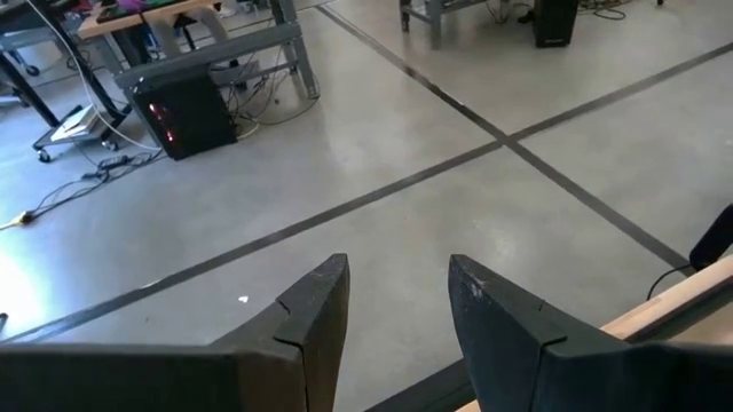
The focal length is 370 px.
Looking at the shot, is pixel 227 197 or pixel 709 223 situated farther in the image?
pixel 227 197

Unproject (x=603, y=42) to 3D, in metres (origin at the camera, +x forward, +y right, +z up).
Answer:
(2.824, 1.804, 1.280)

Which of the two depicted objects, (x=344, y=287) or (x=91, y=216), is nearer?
(x=344, y=287)

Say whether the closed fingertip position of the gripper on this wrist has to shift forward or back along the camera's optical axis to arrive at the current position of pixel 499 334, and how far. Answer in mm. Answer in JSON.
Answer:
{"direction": "back", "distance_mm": 36}

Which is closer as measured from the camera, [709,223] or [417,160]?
[709,223]

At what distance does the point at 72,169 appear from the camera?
8.715ft

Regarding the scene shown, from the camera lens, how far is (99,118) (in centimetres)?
282.4

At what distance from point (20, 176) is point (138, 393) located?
369.3cm

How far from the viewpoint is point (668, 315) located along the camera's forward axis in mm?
433

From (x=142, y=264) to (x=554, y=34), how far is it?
3.242m

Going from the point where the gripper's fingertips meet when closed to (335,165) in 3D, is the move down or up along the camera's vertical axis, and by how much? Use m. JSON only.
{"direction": "up", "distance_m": 0.281}

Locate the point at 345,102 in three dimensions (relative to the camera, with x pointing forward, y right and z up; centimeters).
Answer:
(279.2, -17.7, 80.3)

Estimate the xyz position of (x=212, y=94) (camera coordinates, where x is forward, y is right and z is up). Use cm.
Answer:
(239.6, -101.6, 74.5)

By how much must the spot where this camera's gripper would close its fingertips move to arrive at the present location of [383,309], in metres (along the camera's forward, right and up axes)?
(1.377, 0.047, -0.384)

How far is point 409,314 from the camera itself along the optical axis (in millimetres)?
1452

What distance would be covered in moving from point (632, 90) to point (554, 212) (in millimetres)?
1257

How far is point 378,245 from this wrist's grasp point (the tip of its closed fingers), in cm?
162.6

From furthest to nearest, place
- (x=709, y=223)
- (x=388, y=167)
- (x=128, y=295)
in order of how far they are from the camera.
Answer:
(x=388, y=167) > (x=128, y=295) > (x=709, y=223)

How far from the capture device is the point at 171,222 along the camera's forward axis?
2.081m

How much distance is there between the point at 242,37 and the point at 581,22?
9.125ft

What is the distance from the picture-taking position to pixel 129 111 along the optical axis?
3030 mm

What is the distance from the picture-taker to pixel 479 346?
83mm

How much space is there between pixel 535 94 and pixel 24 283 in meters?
3.171

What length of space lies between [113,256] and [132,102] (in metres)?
0.997

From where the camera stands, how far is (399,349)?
135.6cm

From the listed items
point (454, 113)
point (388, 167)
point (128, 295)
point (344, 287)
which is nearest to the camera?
point (344, 287)

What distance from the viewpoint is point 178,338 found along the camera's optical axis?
5.038 ft
